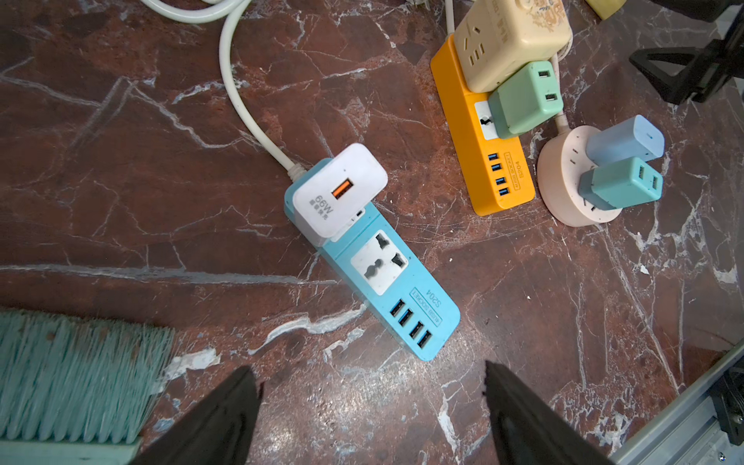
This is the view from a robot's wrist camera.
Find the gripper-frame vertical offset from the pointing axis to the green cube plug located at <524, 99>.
Move 8.2 cm up.

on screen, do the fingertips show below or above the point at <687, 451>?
In the picture, the fingertips are above the point at <687, 451>.

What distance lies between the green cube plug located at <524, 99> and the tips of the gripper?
Something like 22.6 cm.

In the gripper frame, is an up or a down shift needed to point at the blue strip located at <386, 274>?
You'd move down.

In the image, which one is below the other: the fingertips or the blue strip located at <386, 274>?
The fingertips appear below the blue strip located at <386, 274> in the image.

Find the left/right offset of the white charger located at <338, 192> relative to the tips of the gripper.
I'd say 1.7 cm left.

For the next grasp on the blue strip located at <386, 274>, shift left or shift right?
Easy: right.

